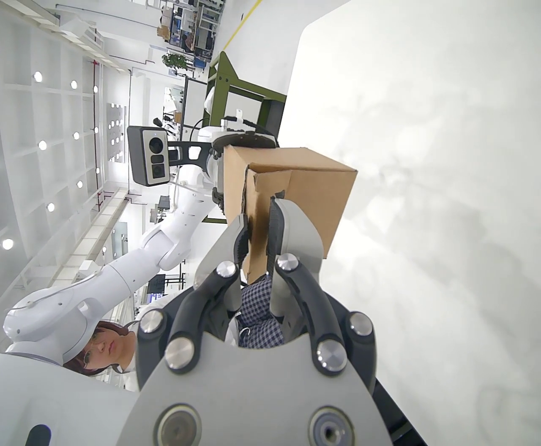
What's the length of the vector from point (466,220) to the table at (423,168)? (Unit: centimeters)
8.3
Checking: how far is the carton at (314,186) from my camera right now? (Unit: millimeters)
148
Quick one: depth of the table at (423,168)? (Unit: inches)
9.9
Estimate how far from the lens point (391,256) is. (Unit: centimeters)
29.1
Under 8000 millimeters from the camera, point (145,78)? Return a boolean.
True
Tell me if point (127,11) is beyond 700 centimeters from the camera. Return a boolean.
False
